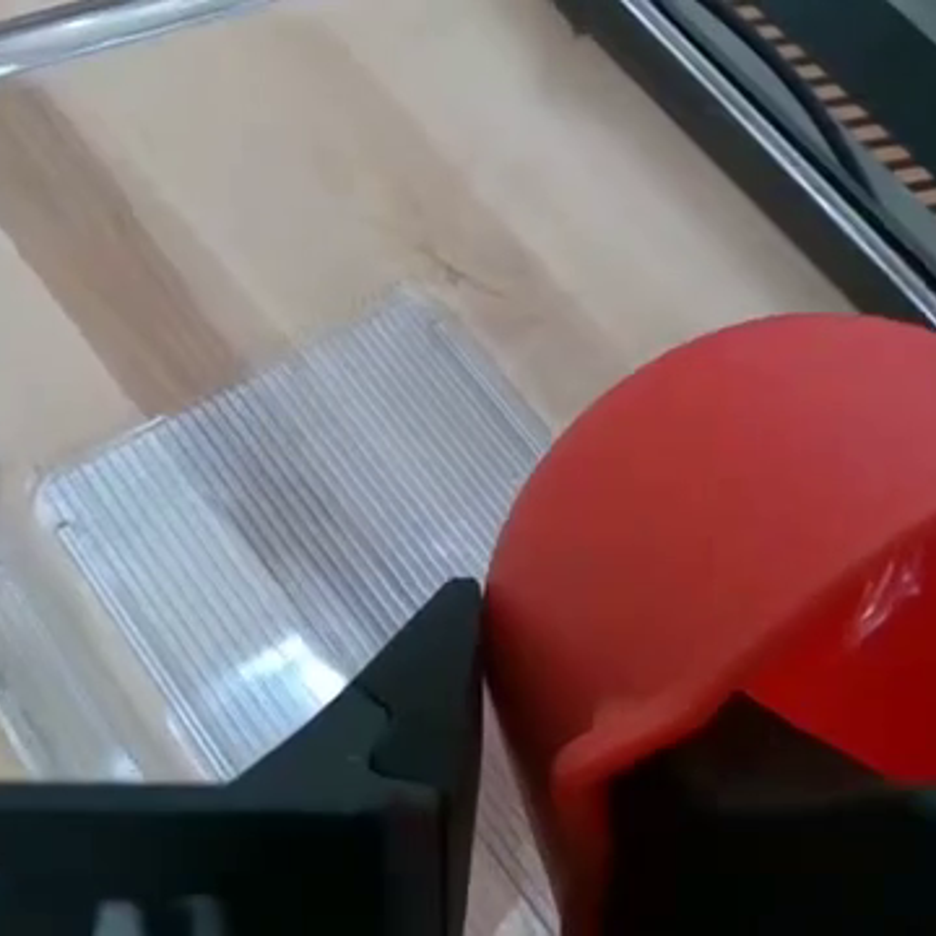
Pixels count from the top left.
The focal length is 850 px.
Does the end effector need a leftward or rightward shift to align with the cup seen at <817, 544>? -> Right.
